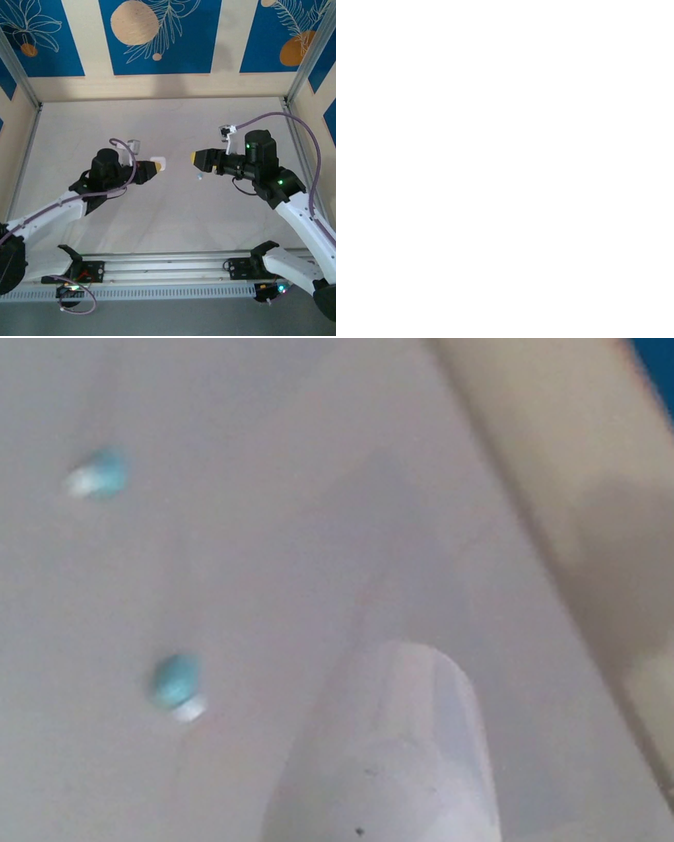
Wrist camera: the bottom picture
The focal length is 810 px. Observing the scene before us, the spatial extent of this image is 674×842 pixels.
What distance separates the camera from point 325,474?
500 millimetres

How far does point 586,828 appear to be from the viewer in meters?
0.53

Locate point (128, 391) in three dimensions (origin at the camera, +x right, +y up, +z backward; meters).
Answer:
(-0.103, 0.099, -0.410)

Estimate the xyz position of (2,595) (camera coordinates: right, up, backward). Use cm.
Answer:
(-12.5, -0.3, -30.9)

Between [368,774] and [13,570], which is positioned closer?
[368,774]

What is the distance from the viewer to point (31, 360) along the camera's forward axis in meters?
0.37

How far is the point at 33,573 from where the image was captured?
32.2 cm

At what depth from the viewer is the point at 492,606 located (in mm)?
571

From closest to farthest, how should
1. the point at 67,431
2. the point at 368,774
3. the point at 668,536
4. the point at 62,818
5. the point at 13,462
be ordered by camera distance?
1. the point at 368,774
2. the point at 62,818
3. the point at 13,462
4. the point at 67,431
5. the point at 668,536

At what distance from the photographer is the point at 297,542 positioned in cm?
44.9

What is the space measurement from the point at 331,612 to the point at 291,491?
0.252 ft

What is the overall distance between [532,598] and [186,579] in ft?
1.09

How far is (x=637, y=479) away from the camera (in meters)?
0.69

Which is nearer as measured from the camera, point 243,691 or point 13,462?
point 13,462

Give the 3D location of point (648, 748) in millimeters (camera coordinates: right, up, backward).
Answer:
(279, -142, -709)

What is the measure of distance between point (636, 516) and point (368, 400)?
0.27 meters

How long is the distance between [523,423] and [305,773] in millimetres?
711

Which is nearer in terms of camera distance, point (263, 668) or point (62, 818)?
point (62, 818)

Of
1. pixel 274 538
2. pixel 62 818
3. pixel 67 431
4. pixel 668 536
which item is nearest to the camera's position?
pixel 62 818

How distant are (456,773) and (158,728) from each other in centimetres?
27.7

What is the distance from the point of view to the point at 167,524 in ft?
1.27

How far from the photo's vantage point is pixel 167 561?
0.38m

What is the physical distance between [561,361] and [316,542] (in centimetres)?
36.9
